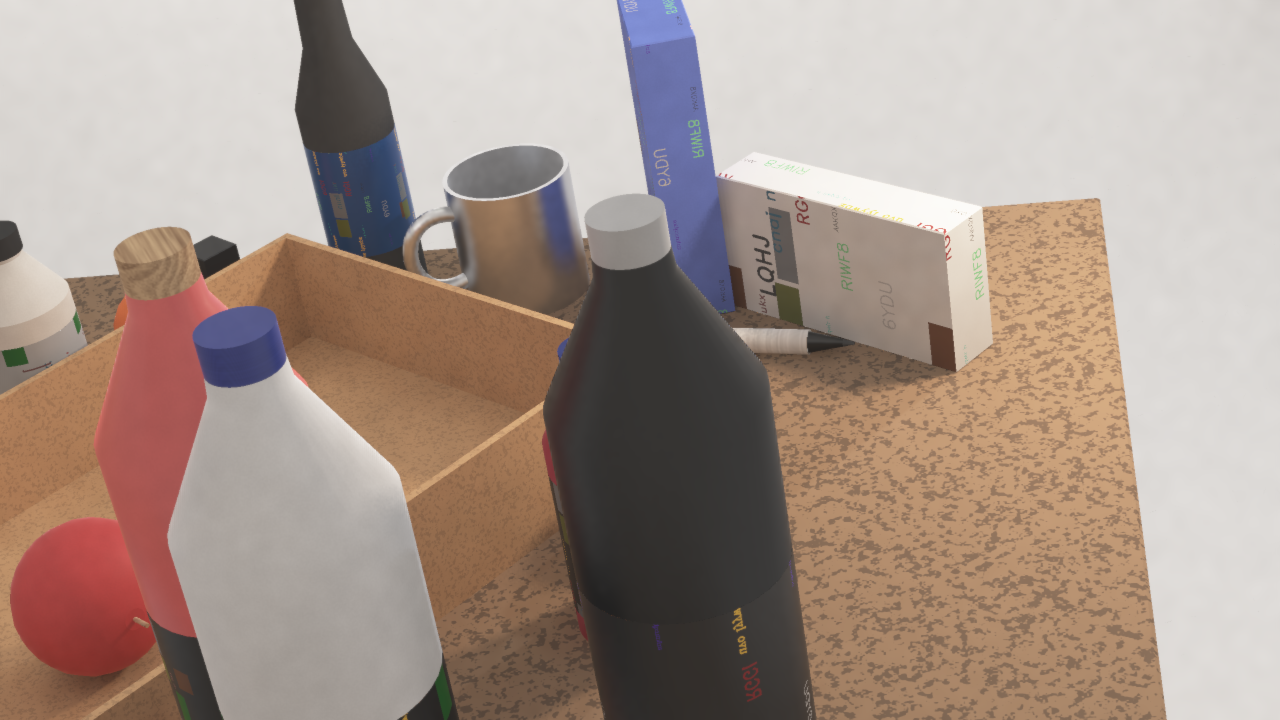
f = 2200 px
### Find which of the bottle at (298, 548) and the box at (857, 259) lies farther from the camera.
It's the box.

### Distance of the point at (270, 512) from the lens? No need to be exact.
That's 31 inches.

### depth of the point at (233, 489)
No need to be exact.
I'd say 31 inches.

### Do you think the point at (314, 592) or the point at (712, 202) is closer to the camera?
That's the point at (314, 592).

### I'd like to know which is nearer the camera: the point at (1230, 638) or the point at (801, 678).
The point at (801, 678) is in front.

